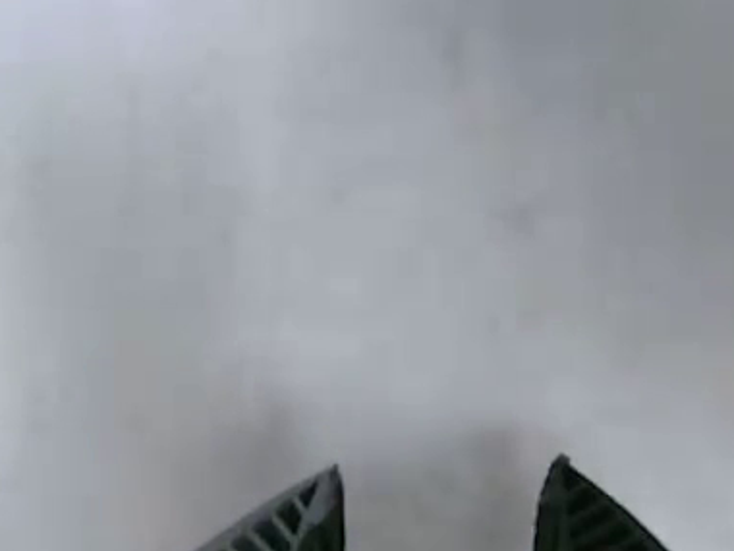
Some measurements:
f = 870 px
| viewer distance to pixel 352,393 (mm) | 157 |
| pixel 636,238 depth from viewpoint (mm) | 148 |
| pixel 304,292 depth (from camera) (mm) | 163 |
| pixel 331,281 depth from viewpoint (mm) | 162 |
